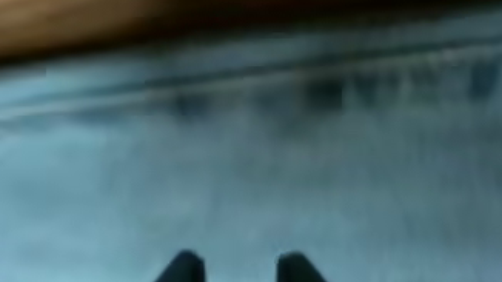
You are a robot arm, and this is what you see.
Could you tell me the side and height adjustment to line the gripper up with the jeans at pixel column 481, row 153? -> 52 mm to the right, 15 mm up
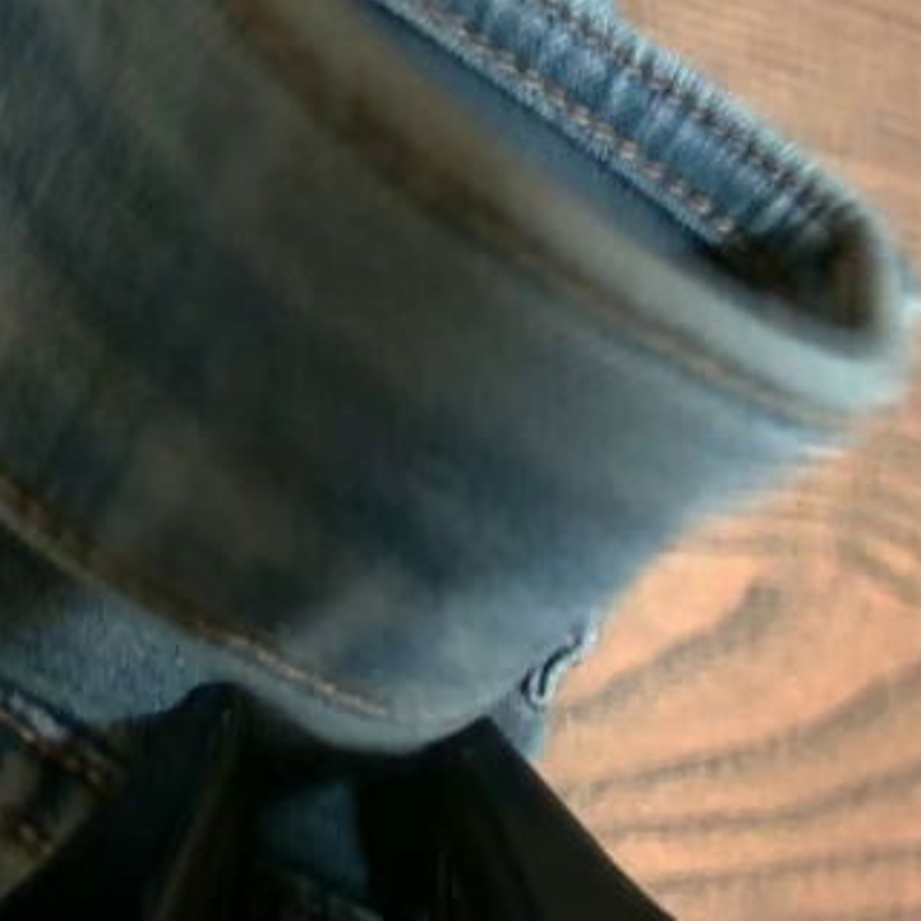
Could you tell me the side and height adjustment to line the gripper up with the jeans at pixel column 122, row 300? -> 25 mm to the left, 35 mm up
